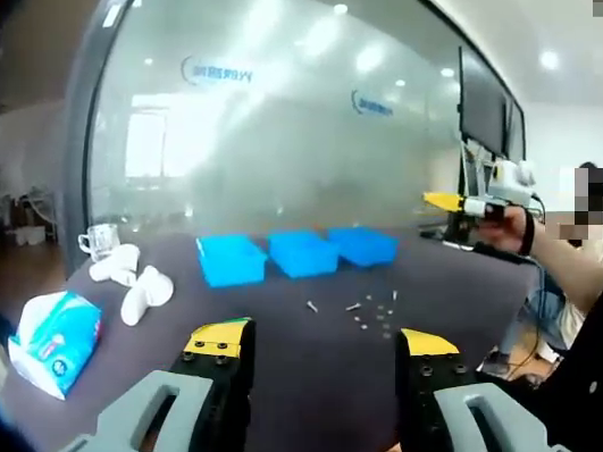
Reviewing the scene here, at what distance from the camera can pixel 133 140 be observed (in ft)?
1.873

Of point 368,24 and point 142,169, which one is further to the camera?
point 368,24

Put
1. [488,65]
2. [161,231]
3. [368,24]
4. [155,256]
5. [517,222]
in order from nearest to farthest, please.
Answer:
[517,222], [155,256], [161,231], [368,24], [488,65]

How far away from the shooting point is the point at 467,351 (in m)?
0.241

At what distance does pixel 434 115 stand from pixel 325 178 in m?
0.786

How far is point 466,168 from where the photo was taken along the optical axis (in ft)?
2.692

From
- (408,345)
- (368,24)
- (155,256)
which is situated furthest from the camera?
(368,24)

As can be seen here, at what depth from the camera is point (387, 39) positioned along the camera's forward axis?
0.857 meters

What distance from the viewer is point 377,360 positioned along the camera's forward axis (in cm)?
25.7

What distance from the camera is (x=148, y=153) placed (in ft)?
1.972

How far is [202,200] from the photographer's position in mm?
702

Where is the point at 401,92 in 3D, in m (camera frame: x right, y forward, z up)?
(0.458, 0.944, 0.639)

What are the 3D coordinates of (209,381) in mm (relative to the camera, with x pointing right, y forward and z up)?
(-32, 64, -51)

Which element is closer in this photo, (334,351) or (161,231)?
(334,351)

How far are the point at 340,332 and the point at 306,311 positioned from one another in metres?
0.080

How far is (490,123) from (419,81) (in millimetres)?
433

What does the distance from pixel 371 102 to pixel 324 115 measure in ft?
0.821

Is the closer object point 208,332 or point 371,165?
point 208,332

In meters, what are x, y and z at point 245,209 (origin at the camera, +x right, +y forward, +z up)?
(-0.181, 0.765, 0.053)

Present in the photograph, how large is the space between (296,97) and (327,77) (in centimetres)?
16.2

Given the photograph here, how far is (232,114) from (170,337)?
652 millimetres

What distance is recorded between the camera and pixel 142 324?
0.295 m

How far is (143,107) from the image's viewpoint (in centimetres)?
56.0
